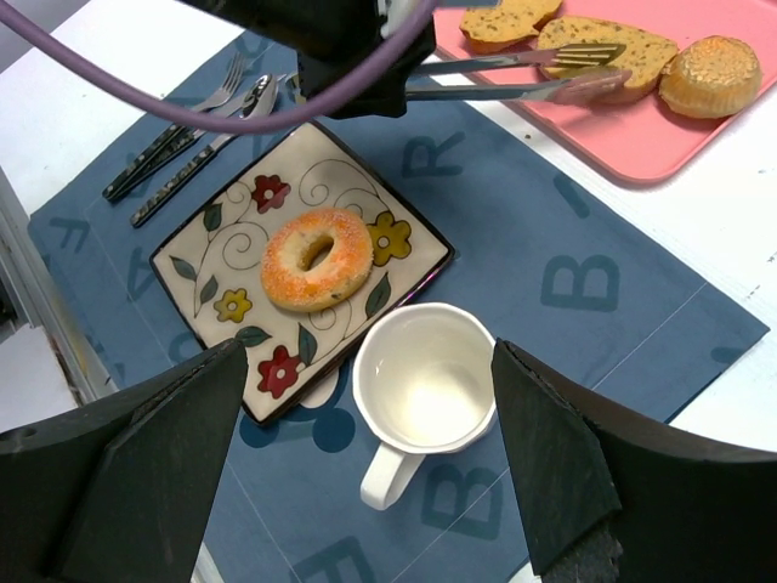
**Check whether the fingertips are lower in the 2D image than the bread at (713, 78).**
Yes.

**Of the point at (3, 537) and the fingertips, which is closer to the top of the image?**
The fingertips.

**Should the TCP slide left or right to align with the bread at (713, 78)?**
Right.

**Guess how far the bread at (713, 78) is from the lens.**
Around 35.4 cm.

